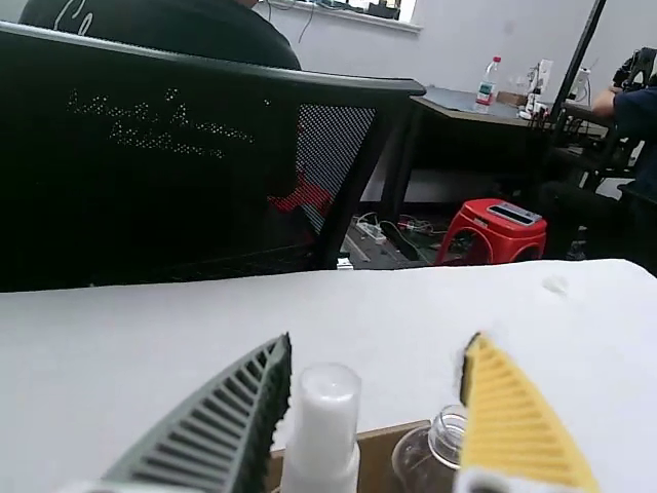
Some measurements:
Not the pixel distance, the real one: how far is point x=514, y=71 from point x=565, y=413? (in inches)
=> 84.6 in
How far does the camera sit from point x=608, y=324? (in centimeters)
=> 46.4 cm
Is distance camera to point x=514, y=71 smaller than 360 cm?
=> Yes
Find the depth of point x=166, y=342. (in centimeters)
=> 35.9 cm
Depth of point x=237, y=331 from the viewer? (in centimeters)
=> 38.0 cm
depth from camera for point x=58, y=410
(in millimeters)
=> 293 mm
